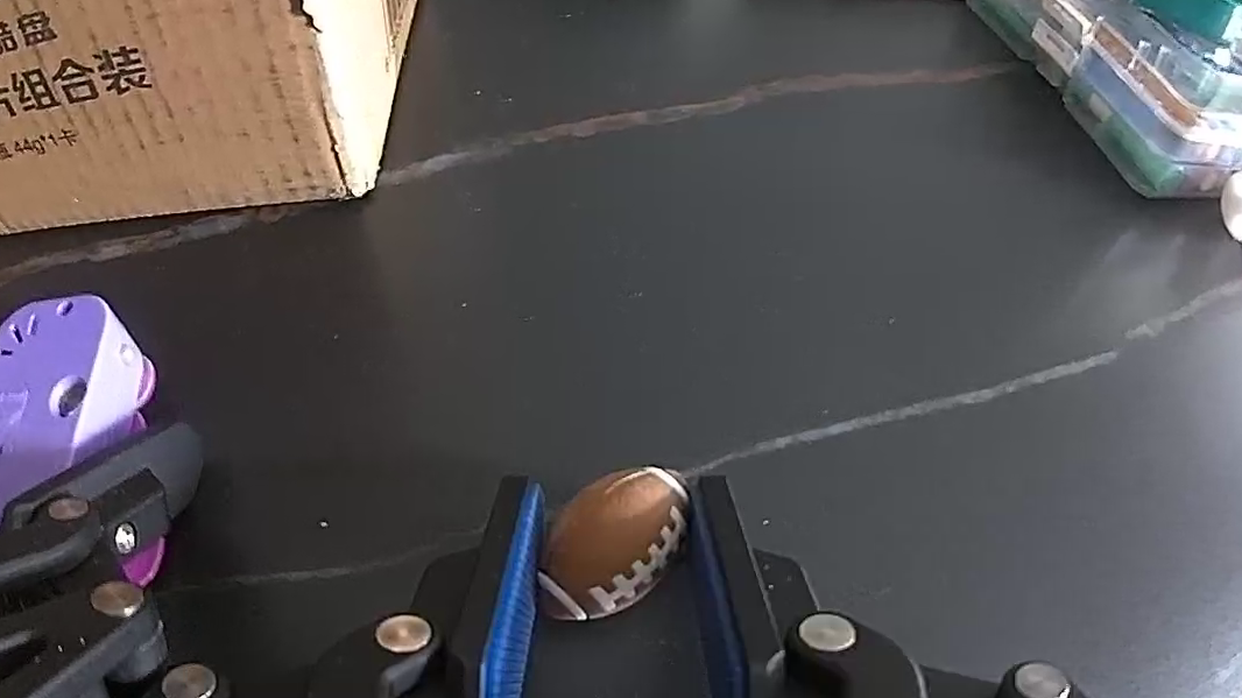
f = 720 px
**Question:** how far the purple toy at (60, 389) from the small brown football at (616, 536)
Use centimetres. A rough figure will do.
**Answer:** I'd say 12 centimetres.

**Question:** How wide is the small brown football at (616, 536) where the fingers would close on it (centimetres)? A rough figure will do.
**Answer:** The small brown football at (616, 536): about 2 centimetres.

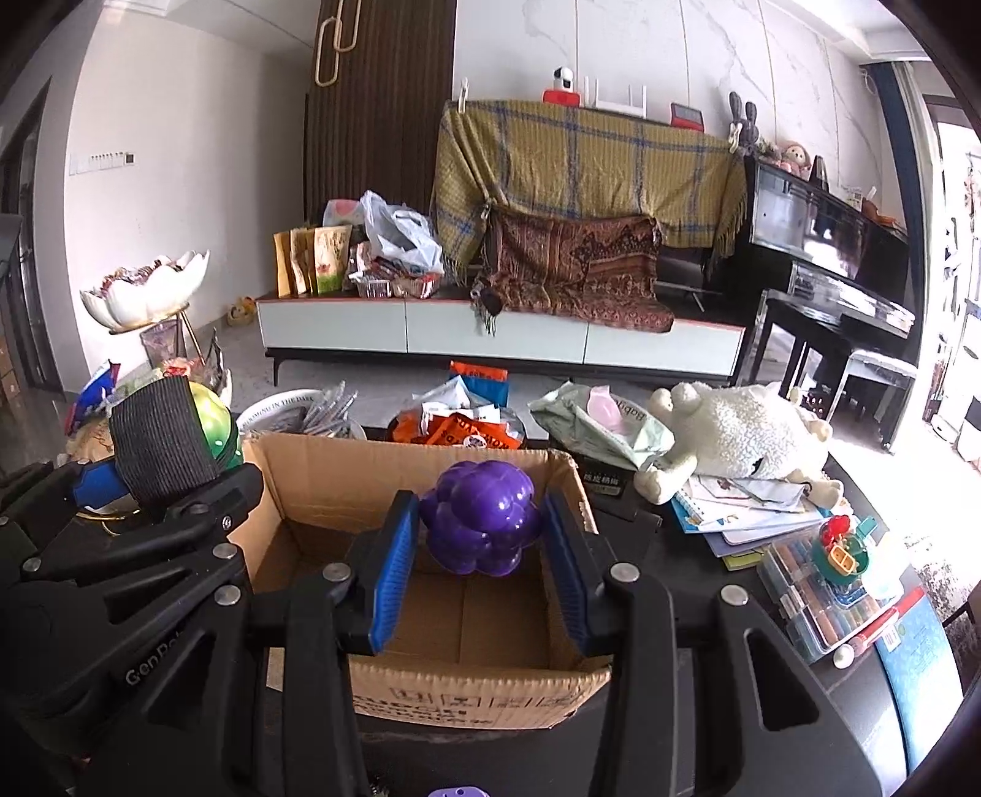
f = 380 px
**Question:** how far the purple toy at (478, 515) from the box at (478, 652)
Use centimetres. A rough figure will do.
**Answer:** I'd say 21 centimetres.

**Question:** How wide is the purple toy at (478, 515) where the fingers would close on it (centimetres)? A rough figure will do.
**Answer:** The purple toy at (478, 515): about 4 centimetres.

